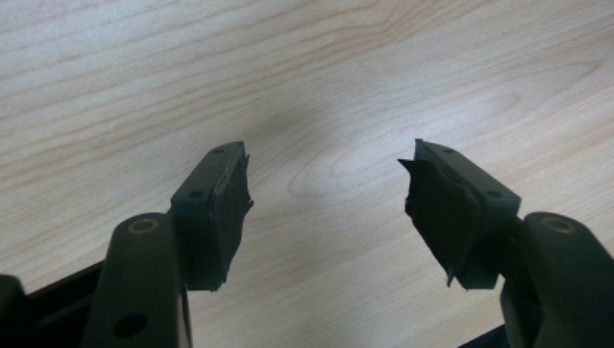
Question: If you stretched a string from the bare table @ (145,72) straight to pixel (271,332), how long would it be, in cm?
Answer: Approximately 13.8 cm.

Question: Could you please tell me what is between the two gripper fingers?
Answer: There is no object between the fingers, only the wood-grain surface seen behind them.

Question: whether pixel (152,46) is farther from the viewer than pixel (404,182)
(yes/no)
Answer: No.

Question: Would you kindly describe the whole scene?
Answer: Two dark gripper fingers come in from the lower left and lower right, with an open gap between them. Their inner faces have dark pads with ragged edges. Behind them is a pale wood-grain surface with nothing lying on it and a soft shine from the light.

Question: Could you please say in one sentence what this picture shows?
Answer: The picture shows a dark two-fingered gripper held open over a bare, light wood-grain surface.

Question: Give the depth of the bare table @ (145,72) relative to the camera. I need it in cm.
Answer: Approximately 13.2 cm.

